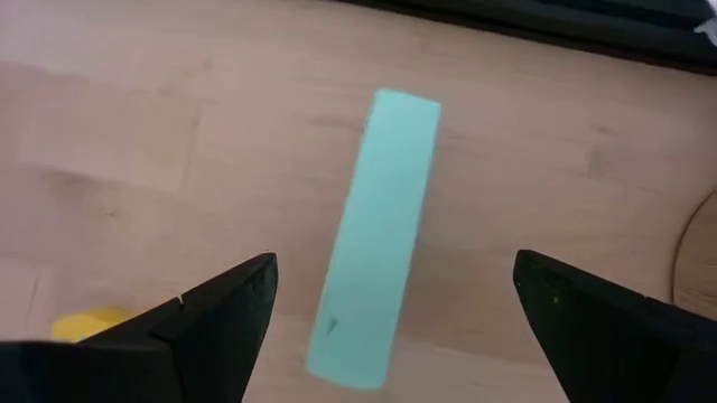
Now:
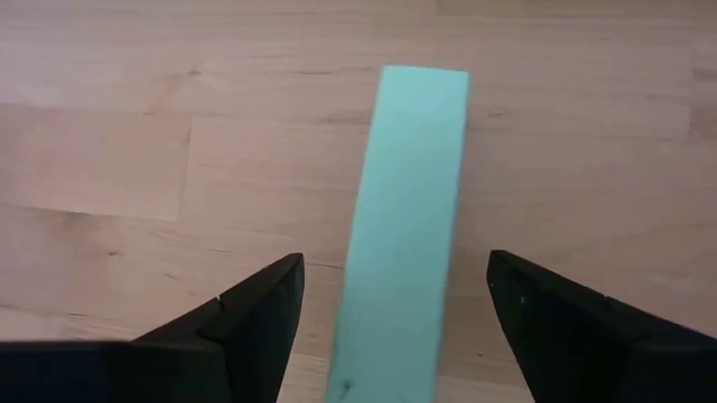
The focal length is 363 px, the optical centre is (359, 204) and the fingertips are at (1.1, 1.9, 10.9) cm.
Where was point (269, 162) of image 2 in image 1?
[267, 150]
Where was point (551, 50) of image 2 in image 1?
[500, 96]
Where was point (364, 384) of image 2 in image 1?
[347, 322]
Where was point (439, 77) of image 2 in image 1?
[419, 105]
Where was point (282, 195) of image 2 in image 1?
[278, 179]
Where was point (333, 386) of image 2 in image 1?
[322, 323]
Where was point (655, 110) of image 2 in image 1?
[568, 150]
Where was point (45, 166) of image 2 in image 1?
[51, 128]
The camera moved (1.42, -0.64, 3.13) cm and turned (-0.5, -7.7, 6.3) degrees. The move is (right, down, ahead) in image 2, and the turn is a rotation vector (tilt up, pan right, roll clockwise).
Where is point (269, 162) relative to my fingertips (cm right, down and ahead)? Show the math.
In image 1: (267, 150)
Lens distortion: small
Without the rotation = (267, 150) rotated by (0.5, 7.7, -6.3) degrees = (312, 156)
Disparity in x = 312 - 269 = 43 px
Pixels from centre = 312 - 359 = -47 px
Depth = (focal length × move right - pixels from centre × move ahead) / disparity = (363 × 1.42 - (-47) × 3.13) / 43 = (515.46 - (-147.11)) / 43 = 662.57 / 43 = 15.4 cm
Right of the camera = (x - centre x) × depth / focal length = (269 - 359) × 15.4 / 363 = -3.8 cm
Down from the camera = (y - centre y) × depth / focal length = (162 - 204) × 15.4 / 363 = -1.8 cm
From the fingertips = (right, down, depth) - fingertips = (-3.8, -1.8, 15.4) - (1.1, 1.9, 10.9) = (-4.9, -3.7, 4.5) cm
Between the fingers? no
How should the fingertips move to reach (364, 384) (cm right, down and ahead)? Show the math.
In image 1: (347, 322)
Lens distortion: small
Without the rotation = (347, 322) rotated by (0.5, 7.7, -6.3) degrees = (409, 317)
Disparity in y = 317 - 384 = -67 px
Pixels from centre = 317 - 204 = 113 px
Depth = (focal length × move down - pixels from centre × move ahead) / disparity = (363 × (-0.64) - 113 × 3.13) / (-67) = (-232.32 - 353.69) / (-67) = -586.01 / (-67) = 8.7 cm
Right of the camera = (x - centre x) × depth / focal length = (364 - 359) × 8.7 / 363 = 0.1 cm
Down from the camera = (y - centre y) × depth / focal length = (384 - 204) × 8.7 / 363 = 4.3 cm
From the fingertips = (right, down, depth) - fingertips = (0.1, 4.3, 8.7) - (1.1, 1.9, 10.9) = (-1.0, 2.4, -2.2) cm
Between the fingers? maybe
